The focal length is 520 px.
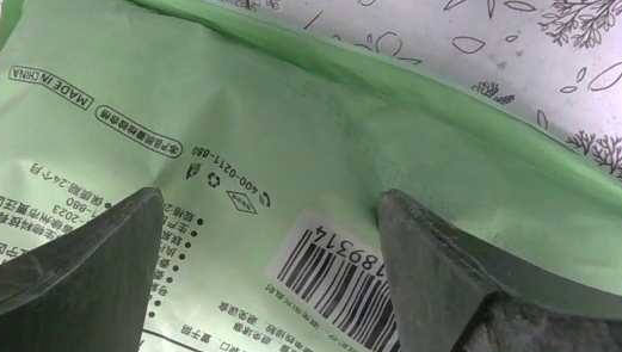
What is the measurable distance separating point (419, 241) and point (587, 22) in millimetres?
85

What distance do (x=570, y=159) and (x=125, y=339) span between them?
12.8 cm

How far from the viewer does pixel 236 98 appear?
15.9cm

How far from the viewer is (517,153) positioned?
0.515 feet

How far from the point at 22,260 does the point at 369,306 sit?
9.6 cm

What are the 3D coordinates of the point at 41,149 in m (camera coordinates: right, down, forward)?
(-0.082, -0.008, 0.151)

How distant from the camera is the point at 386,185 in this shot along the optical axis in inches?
6.36

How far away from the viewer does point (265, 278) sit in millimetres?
153

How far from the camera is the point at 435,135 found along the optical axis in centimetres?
16.1

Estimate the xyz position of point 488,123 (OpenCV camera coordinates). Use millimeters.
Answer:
(52, -16, 156)

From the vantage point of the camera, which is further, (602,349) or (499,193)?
(499,193)

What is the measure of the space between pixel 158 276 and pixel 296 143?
0.187ft

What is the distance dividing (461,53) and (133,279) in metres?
0.114

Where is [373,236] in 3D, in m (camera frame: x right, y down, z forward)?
(0.018, 0.018, 0.156)

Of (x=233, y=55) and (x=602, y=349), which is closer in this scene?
(x=602, y=349)

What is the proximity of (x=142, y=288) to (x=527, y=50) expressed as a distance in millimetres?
125

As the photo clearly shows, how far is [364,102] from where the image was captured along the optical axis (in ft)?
0.543

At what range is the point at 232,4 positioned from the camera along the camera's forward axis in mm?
178

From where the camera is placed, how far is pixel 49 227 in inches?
5.87

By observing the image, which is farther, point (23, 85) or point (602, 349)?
point (23, 85)

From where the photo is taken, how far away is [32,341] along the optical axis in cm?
7.1
